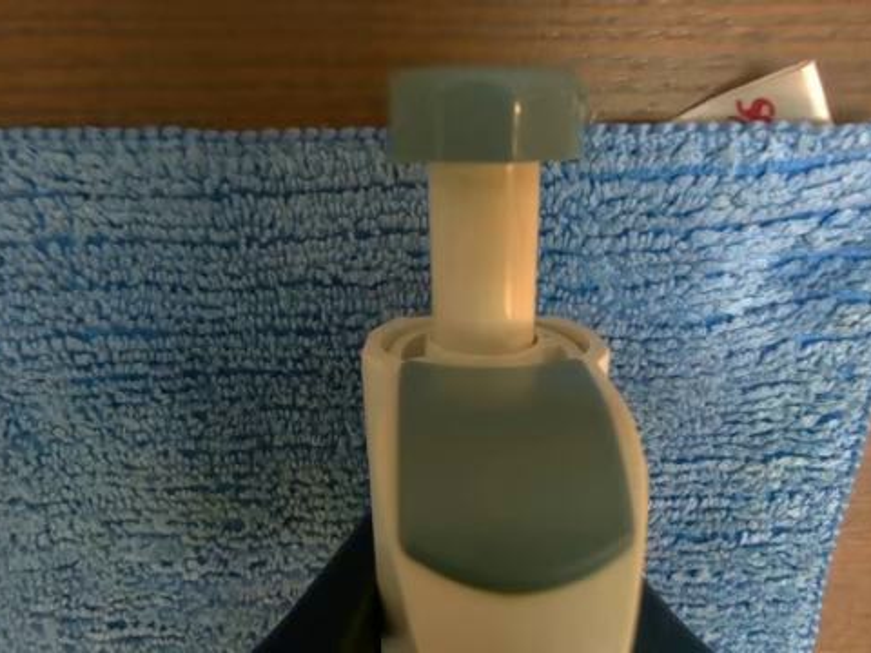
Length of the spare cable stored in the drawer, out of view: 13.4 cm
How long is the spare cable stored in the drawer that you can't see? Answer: 13.4 cm
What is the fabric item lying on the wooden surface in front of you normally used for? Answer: It looks like a towel or cleaning cloth, which is normally used for drying or wiping things.
How far are the tips of the gripper jaws from the point seen at (507, 476)? Answer: 4.3 cm
Can you tell me the distance from the gripper's fingers to the cloth seen at (129, 363)? Answer: 6.3 cm
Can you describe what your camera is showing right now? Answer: A cream and grey-green device with a plunger-like top is seen above a blue textured cloth on a brown wooden surface, with a white tag with red marking poking out at the cloth's edge.
